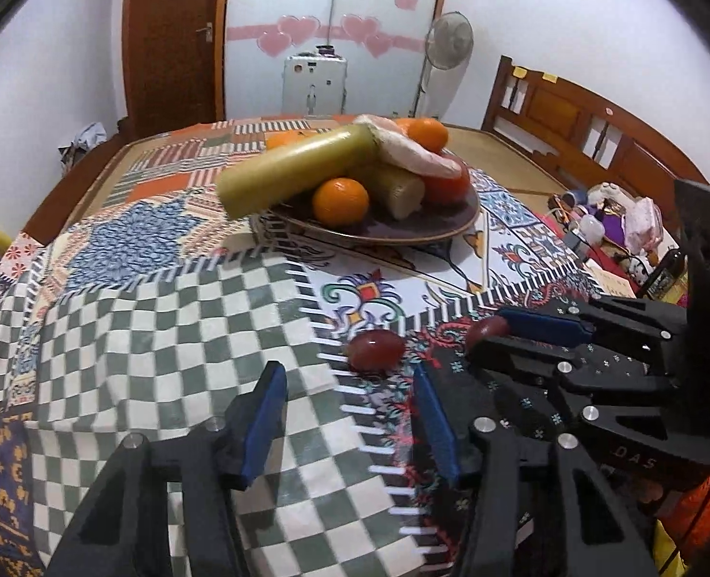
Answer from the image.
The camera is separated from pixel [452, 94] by 167 centimeters.
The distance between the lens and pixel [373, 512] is 9 centimeters.
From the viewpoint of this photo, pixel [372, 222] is 21 centimeters away.
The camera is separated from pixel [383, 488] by 10 centimeters.
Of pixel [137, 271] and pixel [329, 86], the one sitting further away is pixel [329, 86].
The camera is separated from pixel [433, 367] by 11 centimeters.
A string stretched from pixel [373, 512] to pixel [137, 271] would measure 21 centimeters.
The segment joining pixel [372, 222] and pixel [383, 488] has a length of 17 centimeters.
